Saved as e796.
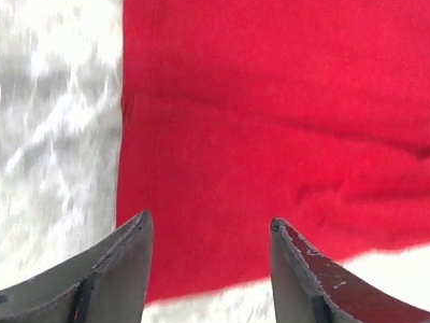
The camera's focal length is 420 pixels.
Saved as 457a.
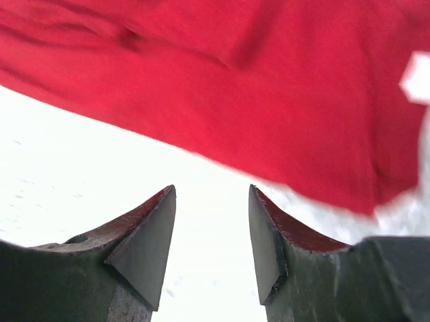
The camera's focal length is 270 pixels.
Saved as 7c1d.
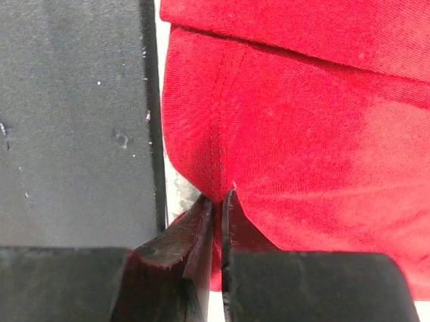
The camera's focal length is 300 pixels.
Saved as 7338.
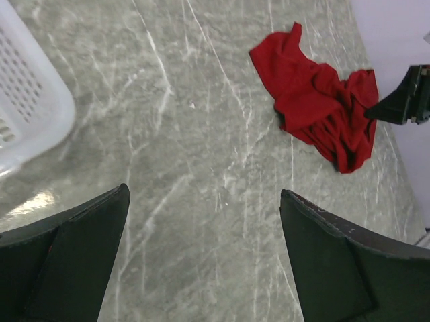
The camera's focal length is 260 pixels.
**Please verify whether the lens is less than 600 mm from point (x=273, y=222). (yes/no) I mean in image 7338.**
yes

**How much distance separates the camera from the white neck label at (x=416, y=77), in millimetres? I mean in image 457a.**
198 mm, roughly.

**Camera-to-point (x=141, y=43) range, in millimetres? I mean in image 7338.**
I'd estimate 382 mm.

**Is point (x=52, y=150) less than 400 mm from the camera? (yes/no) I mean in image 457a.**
yes

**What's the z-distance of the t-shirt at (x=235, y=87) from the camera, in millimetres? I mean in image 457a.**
229 mm from the camera.

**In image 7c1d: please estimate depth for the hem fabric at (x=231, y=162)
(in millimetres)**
Somewhere near 137 mm.

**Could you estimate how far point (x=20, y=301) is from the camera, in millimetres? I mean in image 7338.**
About 69 mm from the camera.

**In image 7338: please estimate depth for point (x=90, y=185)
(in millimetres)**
Approximately 310 mm.

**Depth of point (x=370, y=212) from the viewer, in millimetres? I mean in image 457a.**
The camera is 235 mm from point (x=370, y=212).

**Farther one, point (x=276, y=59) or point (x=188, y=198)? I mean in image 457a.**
Point (x=188, y=198) is the farther one.

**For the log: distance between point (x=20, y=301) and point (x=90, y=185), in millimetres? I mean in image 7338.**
Straight line: 259 mm.

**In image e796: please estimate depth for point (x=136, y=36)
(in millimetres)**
About 256 mm from the camera.

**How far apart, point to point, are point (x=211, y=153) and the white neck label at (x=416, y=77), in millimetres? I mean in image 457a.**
It's about 175 mm.

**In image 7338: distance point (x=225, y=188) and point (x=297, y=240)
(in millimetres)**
Looks like 287 mm.

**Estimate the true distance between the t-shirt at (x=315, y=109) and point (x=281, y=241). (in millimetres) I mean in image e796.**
They're about 220 mm apart.

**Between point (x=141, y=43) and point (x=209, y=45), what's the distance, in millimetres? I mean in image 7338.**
Looks like 118 mm.

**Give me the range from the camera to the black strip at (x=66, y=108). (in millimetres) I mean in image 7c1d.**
I'd say 127 mm.

